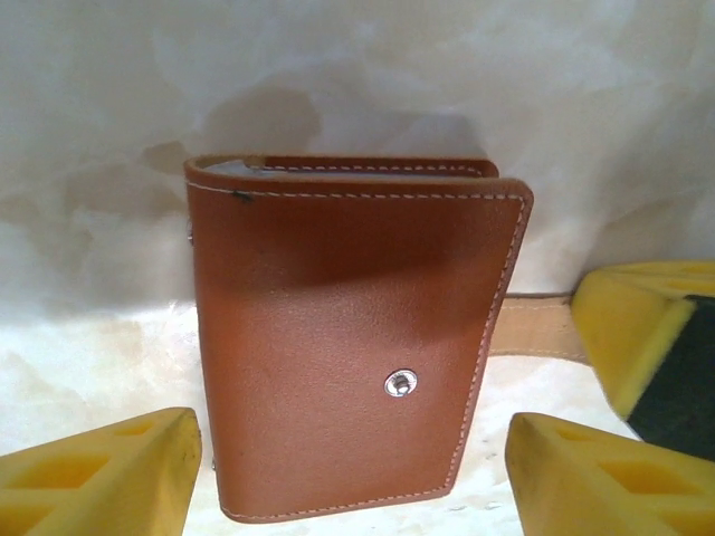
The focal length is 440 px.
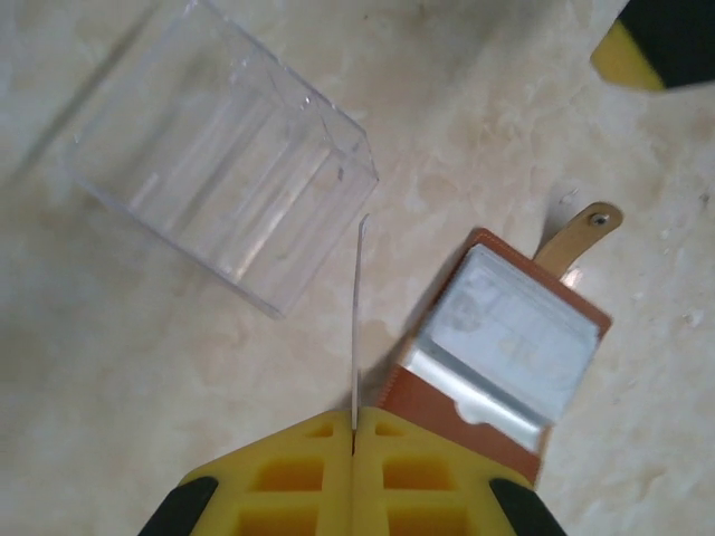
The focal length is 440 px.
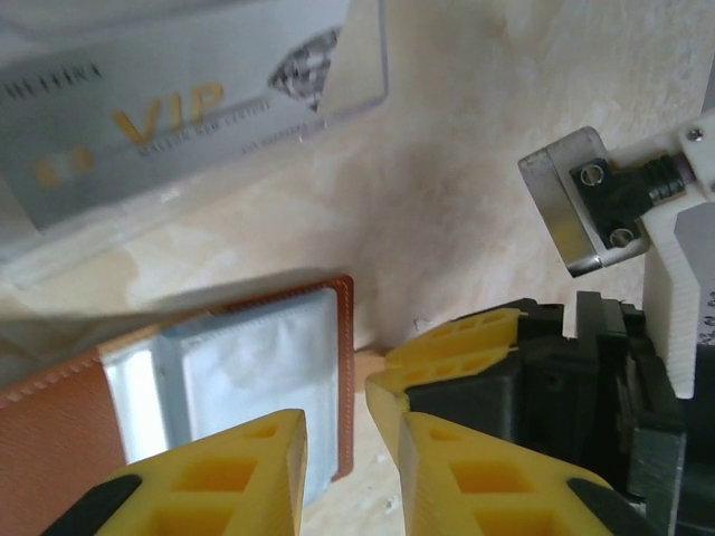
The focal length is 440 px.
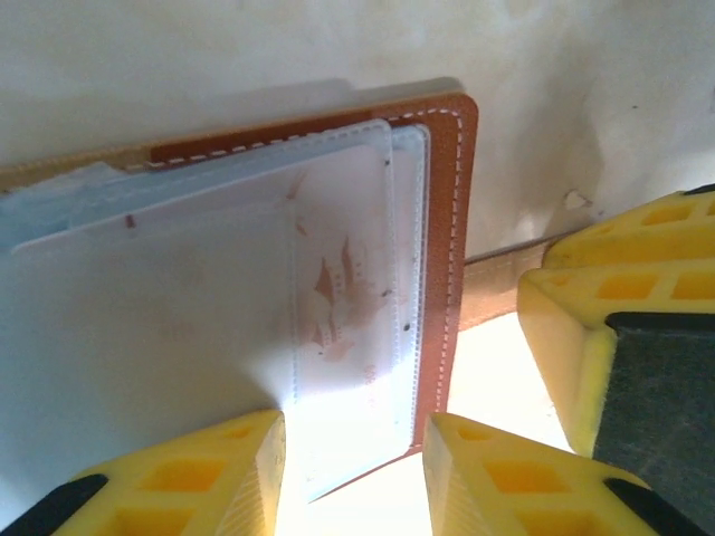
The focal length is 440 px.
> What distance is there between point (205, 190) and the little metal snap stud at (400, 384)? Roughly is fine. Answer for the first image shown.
~7 centimetres
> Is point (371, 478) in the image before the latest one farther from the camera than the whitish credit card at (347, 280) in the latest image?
yes
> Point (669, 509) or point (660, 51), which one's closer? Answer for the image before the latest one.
point (669, 509)
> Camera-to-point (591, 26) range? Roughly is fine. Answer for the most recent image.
~9 centimetres
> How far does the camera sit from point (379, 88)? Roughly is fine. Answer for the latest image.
~8 centimetres
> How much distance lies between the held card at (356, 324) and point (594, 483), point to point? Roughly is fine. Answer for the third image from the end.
~18 centimetres
